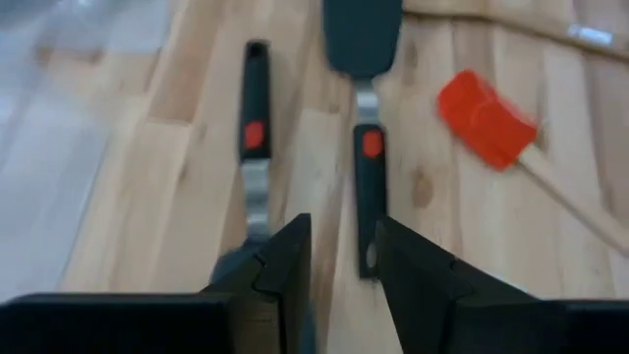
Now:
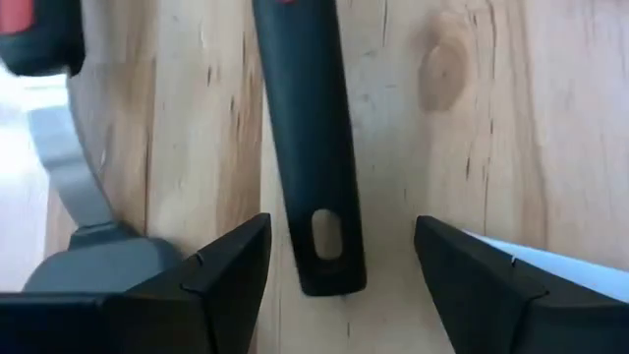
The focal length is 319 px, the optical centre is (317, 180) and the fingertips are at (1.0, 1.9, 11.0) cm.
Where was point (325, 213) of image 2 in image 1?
[372, 245]
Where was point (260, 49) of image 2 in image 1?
[355, 163]
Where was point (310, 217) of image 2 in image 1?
[367, 247]
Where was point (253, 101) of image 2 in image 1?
[339, 188]
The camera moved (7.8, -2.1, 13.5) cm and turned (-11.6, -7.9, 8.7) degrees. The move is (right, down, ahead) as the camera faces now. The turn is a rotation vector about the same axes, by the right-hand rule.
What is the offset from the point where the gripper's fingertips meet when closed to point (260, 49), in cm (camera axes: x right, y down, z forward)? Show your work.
In image 1: (355, 163)
Lens distortion: small
Corrected for the turn = (355, 163) rotated by (11.6, 7.9, -8.7) degrees = (394, 86)
Disparity in x = 394 - 260 = 134 px
Pixels from centre = 394 - 317 = 77 px
Depth = (focal length * move right - pixels from centre * move ahead) / disparity = (319 * 7.8 - 77 * 13.5) / 134 = (2488.2 - 1039.5) / 134 = 1448.7 / 134 = 10.8 cm
Right of the camera = (x - centre x) * depth / focal length = (260 - 317) * 10.8 / 319 = -1.9 cm
Down from the camera = (y - centre y) * depth / focal length = (49 - 180) * 10.8 / 319 = -4.4 cm
Offset = (right, down, depth) - fingertips = (-1.9, -4.4, 10.8) - (1.0, 1.9, 11.0) = (-2.9, -6.3, -0.2) cm
Would closing now pinch that exact spot? no
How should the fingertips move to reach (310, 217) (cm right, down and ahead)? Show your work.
In image 1: (367, 247)
Lens distortion: small
Corrected for the turn = (367, 247) rotated by (11.6, 7.9, -8.7) degrees = (417, 171)
Disparity in x = 417 - 310 = 107 px
Pixels from centre = 417 - 317 = 100 px
Depth = (focal length * move right - pixels from centre * move ahead) / disparity = (319 * 7.8 - 100 * 13.5) / 107 = (2488.2 - 1350) / 107 = 1138.2 / 107 = 10.6 cm
Right of the camera = (x - centre x) * depth / focal length = (310 - 317) * 10.6 / 319 = -0.2 cm
Down from the camera = (y - centre y) * depth / focal length = (217 - 180) * 10.6 / 319 = 1.2 cm
Offset = (right, down, depth) - fingertips = (-0.2, 1.2, 10.6) - (1.0, 1.9, 11.0) = (-1.2, -0.7, -0.4) cm
Would closing now pinch that exact spot? yes
